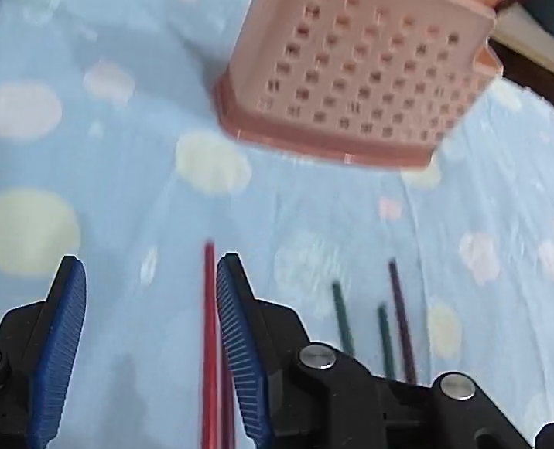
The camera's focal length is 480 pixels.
Input: Estimate how far from the lens point (42,197) is. Give it in inches. Digits only.
Output: 9.1
Input: Is the cloth-covered table at (25,137) less than 19 in from the camera?
Output: Yes.
Input: I need the actual distance from point (512,205) to the cloth-covered table at (25,137), not the on-screen one. Give it in inches. Digits only.
Output: 15.7
Input: how far apart point (274,16) and point (200,169)
Give it in inches. Digits only.
Output: 4.0
